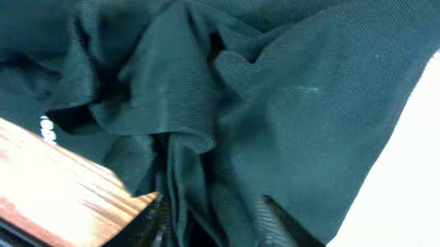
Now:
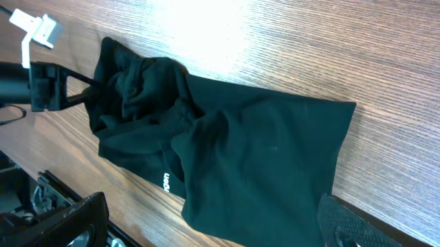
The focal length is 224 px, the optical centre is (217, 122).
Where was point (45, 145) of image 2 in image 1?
out of view
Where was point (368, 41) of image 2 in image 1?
out of view
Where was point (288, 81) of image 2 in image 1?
out of view
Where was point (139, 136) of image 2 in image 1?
out of view
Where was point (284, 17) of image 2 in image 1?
out of view
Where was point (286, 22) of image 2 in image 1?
out of view
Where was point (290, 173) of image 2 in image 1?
[313, 114]
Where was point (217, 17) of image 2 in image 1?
out of view
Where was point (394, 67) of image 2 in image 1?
out of view
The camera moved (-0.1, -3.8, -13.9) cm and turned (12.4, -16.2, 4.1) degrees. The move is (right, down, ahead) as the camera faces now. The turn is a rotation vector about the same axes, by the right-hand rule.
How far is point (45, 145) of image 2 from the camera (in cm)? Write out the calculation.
Same point in image 1: out of view, so can't triangulate
Depth by eye ≈ 52.0 cm
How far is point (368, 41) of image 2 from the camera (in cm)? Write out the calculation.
Same point in image 1: out of view, so can't triangulate
Depth by eye ≈ 21.5 cm
